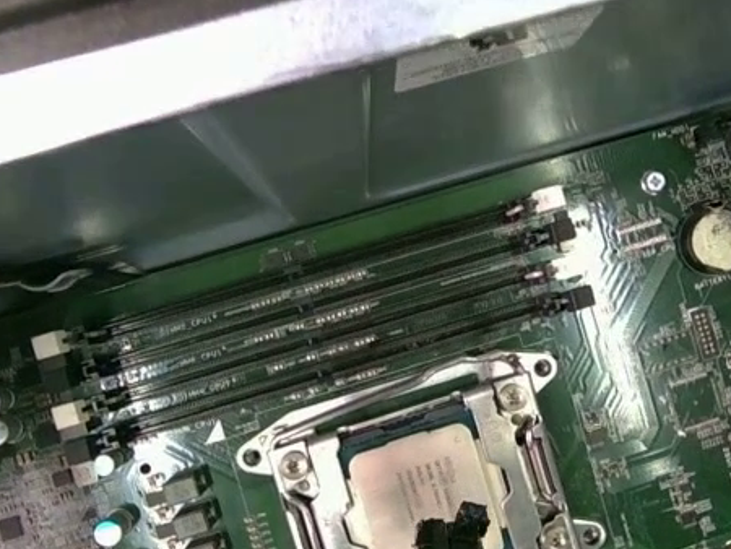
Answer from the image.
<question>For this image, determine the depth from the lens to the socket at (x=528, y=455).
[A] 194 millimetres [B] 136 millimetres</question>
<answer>[A]</answer>
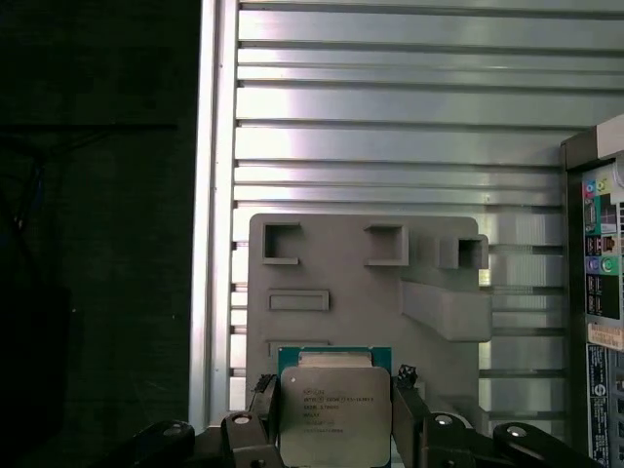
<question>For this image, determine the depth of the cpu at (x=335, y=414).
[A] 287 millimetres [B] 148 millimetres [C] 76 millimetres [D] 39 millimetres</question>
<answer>[B]</answer>
